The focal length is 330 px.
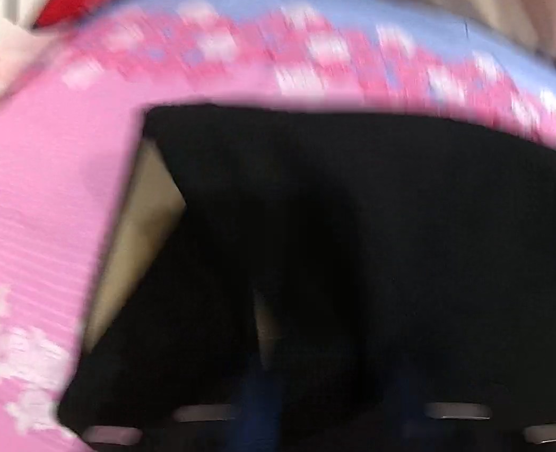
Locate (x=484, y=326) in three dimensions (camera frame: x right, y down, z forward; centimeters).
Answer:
(10.1, 4.8, 13.2)

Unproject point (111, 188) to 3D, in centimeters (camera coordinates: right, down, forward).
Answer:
(-10.9, -2.7, 19.2)

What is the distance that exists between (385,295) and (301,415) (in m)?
0.063

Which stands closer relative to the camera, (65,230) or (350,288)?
(350,288)

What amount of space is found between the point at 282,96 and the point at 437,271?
168 mm

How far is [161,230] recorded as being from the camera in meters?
0.149

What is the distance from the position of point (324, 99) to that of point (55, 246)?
0.212 meters

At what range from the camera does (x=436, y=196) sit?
15.2 cm

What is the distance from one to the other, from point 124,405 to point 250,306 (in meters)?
0.071

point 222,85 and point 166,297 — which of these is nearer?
point 166,297

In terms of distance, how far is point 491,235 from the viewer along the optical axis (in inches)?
5.76

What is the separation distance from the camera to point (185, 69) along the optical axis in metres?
0.246

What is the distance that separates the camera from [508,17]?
24.2 cm

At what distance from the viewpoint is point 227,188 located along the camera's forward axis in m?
0.150

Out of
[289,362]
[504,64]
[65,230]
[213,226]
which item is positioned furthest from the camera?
[504,64]

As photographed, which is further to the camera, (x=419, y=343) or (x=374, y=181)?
(x=374, y=181)

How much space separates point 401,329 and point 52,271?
0.651 ft

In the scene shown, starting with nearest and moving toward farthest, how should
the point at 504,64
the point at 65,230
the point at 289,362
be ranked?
the point at 289,362
the point at 65,230
the point at 504,64

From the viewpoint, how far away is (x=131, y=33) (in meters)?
0.274

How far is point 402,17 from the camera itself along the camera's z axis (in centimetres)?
30.9

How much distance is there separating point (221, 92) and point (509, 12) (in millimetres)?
315

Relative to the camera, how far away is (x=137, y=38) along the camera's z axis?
269 millimetres

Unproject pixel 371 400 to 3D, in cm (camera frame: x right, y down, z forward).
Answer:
(3.7, 7.2, 11.7)
